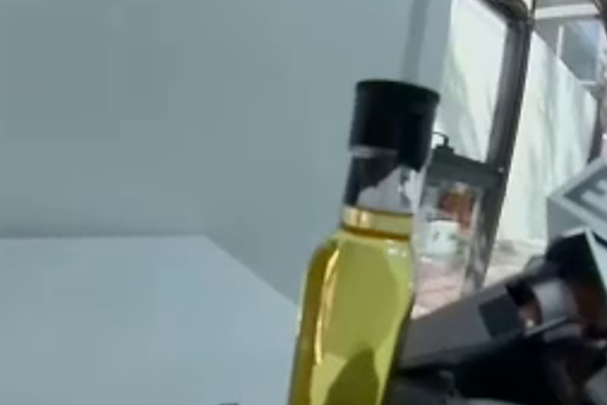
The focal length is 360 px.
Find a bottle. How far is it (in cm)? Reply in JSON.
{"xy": [356, 295], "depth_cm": 13.9}
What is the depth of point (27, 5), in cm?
37.9
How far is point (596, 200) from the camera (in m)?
0.18
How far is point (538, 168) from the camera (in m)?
2.00
